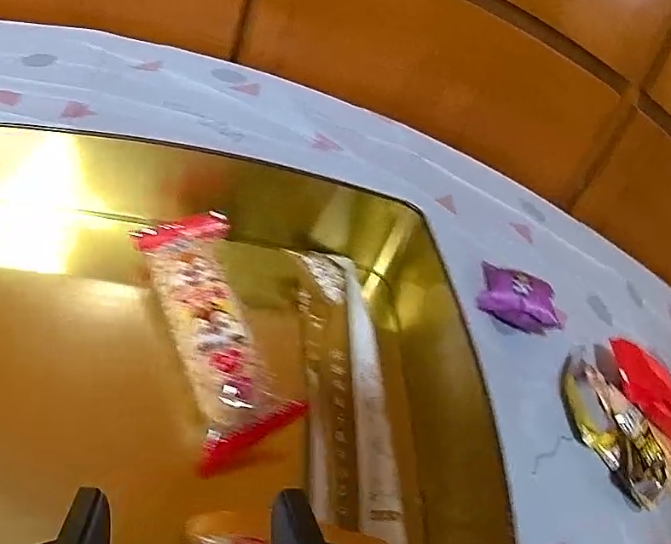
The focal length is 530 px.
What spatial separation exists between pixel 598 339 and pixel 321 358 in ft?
0.86

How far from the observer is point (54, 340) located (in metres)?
0.19

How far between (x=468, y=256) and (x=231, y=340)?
0.22 m

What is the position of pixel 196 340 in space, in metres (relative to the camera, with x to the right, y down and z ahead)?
(-0.053, 0.026, 0.195)

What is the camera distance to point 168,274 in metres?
0.22

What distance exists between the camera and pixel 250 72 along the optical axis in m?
0.46

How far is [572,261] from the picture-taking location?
17.63 inches

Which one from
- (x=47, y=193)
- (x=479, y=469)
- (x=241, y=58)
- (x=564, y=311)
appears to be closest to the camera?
(x=479, y=469)

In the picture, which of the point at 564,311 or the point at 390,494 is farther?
the point at 564,311

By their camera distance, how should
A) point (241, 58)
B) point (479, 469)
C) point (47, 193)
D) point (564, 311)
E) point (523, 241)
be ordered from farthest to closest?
point (241, 58)
point (523, 241)
point (564, 311)
point (47, 193)
point (479, 469)

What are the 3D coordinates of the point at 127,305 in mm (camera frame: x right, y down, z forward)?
(-93, 14, 221)

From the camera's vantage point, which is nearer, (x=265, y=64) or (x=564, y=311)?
(x=564, y=311)

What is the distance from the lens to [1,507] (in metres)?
0.14

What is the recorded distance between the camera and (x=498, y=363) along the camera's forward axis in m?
0.30

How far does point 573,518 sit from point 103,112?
0.39 m

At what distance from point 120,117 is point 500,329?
0.29 meters

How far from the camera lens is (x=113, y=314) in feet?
0.70

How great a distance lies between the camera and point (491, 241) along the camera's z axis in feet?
1.30

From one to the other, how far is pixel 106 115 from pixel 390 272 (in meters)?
0.22

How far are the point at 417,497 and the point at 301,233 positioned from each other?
5.70 inches

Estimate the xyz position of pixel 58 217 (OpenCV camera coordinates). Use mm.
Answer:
(-142, -33, 246)

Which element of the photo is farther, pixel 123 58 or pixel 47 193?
pixel 123 58

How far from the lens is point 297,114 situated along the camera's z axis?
420mm
